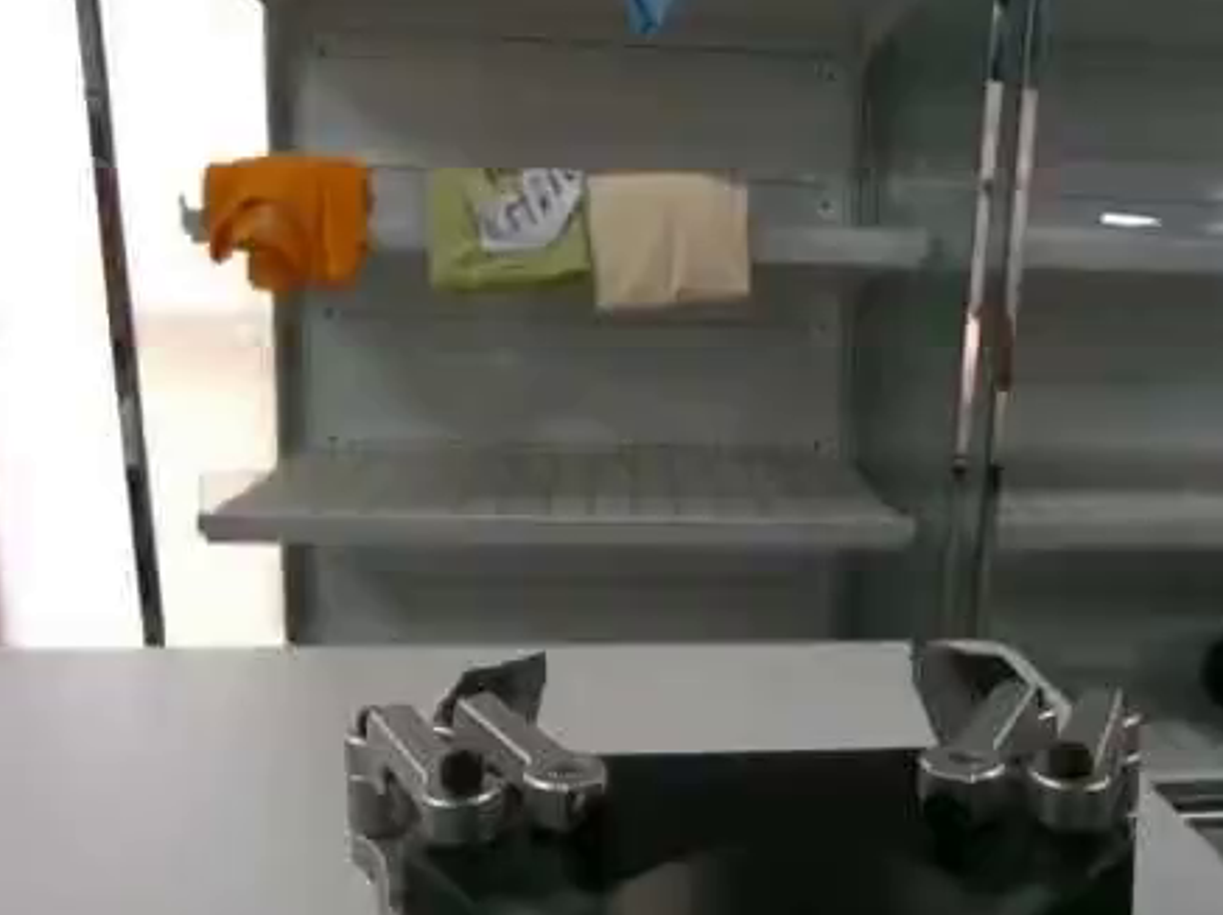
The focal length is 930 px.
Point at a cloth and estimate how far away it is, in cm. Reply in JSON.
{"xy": [289, 202], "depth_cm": 106.1}
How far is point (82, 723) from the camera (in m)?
0.524
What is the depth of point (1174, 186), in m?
1.562
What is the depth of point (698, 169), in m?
1.487
